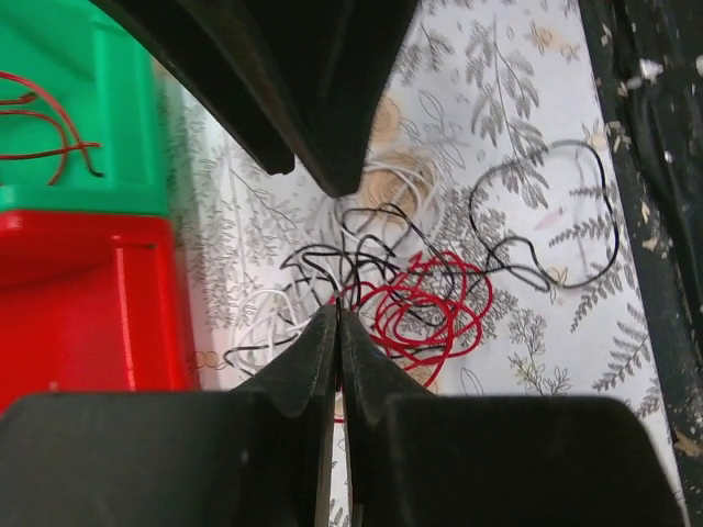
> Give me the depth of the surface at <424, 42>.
24.0 cm
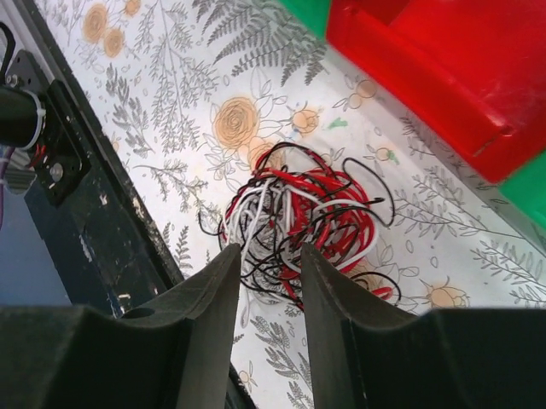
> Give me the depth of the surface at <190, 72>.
27.7 cm
